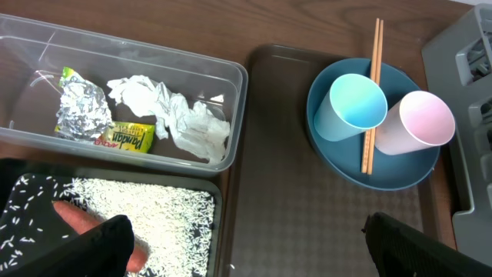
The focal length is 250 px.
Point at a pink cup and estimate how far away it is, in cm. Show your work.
Location: (429, 118)
Edge pixels: (406, 94), (418, 149)
Size in the image = √((418 - 406)² + (149 - 94)²) = 56 px
Actual size ≈ 7.2 cm
Distance from the camera = focal length × actual size / size in the image = 250 × 7.2 / 56 = 32.1 cm
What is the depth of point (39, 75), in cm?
35.7
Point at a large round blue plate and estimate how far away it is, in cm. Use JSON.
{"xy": [400, 170], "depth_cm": 36.0}
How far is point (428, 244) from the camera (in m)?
0.07
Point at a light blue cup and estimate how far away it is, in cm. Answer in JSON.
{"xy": [352, 110], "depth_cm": 36.1}
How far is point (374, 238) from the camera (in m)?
0.09
